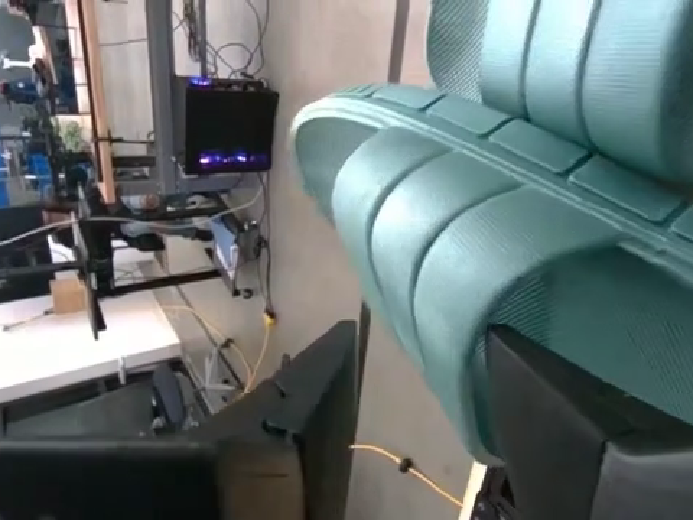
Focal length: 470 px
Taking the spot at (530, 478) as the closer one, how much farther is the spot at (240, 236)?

~311 cm

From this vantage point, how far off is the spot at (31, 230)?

~282 cm

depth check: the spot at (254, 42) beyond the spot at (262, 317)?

no

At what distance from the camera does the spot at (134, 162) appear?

~292 cm

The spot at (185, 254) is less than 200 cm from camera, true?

no

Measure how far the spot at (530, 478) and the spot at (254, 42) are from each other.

~288 cm

